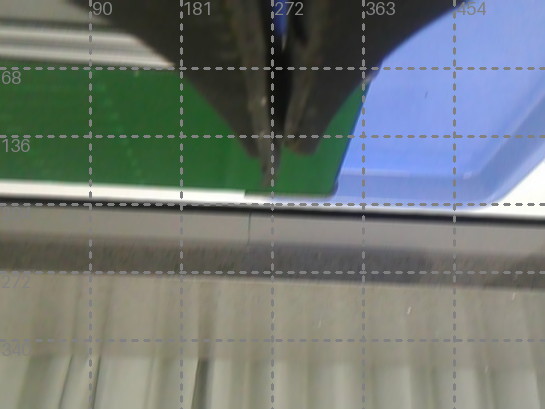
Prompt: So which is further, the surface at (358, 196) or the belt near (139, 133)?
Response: The surface at (358, 196)

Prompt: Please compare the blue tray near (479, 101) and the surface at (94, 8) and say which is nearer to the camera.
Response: The surface at (94, 8)

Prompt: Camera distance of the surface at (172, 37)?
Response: 7.1 cm

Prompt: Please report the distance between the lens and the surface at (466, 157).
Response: 50.5 cm

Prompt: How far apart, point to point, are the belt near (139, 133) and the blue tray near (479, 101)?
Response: 27.3 cm

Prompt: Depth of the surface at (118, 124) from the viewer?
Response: 35.7 cm

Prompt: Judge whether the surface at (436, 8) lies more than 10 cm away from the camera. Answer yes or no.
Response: No

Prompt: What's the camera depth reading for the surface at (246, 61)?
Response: 7.7 cm

